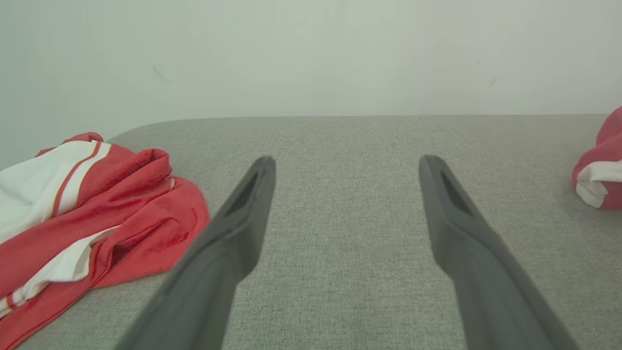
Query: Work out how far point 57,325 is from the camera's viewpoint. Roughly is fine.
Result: approx. 244 mm
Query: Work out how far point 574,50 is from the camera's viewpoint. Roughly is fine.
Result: approx. 555 mm
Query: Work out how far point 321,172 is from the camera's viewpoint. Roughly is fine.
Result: approx. 347 mm
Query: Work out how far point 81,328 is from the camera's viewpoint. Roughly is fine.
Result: approx. 241 mm
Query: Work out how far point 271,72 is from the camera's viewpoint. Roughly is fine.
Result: approx. 609 mm
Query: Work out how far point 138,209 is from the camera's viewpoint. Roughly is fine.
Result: approx. 295 mm
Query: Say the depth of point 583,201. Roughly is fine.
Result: approx. 285 mm
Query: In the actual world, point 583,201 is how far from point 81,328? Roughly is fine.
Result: approx. 377 mm
